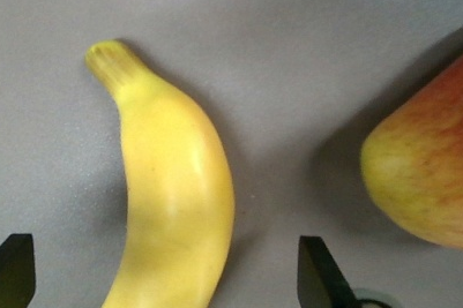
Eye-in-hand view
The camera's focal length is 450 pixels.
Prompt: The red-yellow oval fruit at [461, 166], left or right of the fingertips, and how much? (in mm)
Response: 84mm to the right

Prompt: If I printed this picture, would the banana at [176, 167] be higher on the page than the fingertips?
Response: yes

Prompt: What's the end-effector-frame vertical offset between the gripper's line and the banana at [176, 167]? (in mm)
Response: 36mm up

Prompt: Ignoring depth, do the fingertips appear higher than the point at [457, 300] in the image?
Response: yes

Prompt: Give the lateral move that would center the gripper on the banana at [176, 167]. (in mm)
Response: 4mm to the right

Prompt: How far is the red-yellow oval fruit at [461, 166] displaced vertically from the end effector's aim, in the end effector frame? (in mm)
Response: 45mm up

